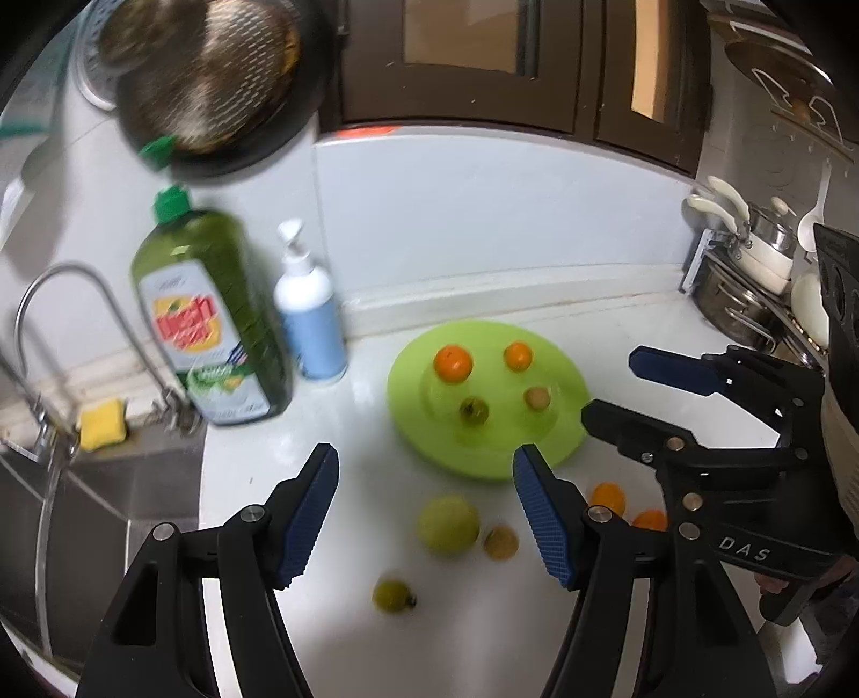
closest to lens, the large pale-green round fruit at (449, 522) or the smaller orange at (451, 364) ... The large pale-green round fruit
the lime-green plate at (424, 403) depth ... 0.340 m
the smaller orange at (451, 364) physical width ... 0.042 m
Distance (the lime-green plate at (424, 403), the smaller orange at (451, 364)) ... 0.049 m
